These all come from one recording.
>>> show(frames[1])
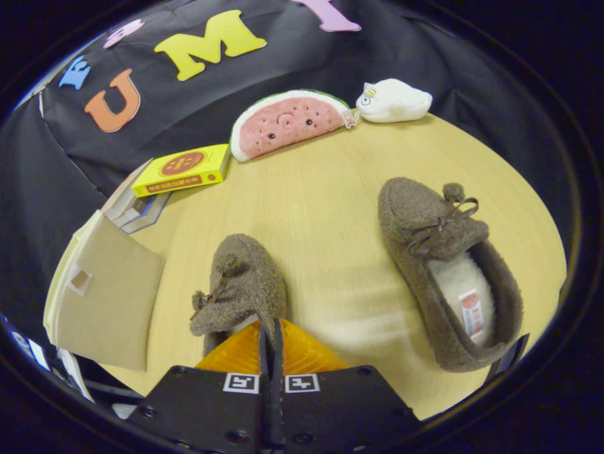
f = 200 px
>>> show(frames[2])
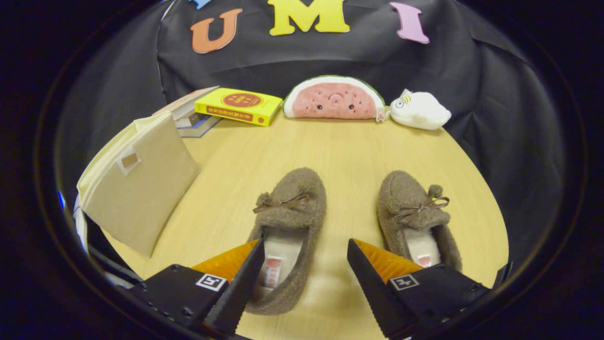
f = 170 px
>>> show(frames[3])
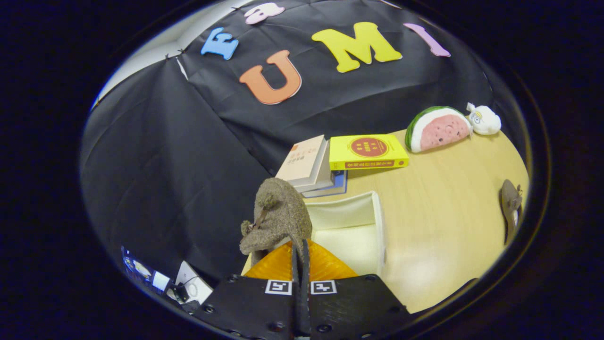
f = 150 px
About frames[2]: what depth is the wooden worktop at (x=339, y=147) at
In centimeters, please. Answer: Roughly 38.2 cm
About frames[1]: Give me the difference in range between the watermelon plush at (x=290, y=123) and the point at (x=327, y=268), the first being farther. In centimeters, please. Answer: Roughly 16.7 cm
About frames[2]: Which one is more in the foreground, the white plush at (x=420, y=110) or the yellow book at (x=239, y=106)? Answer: The white plush
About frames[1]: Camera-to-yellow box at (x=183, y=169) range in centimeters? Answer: Roughly 43.9 cm
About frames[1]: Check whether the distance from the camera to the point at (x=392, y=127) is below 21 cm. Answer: Nope
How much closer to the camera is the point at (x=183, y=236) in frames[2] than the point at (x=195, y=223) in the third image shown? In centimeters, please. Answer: 43.5 cm
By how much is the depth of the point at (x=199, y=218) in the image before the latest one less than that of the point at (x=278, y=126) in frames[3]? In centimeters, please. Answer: 59.7 cm
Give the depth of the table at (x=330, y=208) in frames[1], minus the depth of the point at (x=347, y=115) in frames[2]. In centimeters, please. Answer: -17.8 cm
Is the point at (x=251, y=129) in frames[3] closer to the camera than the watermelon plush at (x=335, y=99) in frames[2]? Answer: Nope
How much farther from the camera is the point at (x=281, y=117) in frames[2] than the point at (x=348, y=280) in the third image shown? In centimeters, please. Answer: 46.8 cm
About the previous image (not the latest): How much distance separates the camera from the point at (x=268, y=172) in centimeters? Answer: Roughly 33.5 cm
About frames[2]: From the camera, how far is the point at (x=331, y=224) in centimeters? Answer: Roughly 23.7 cm
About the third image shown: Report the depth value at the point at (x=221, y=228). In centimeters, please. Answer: Roughly 77.4 cm
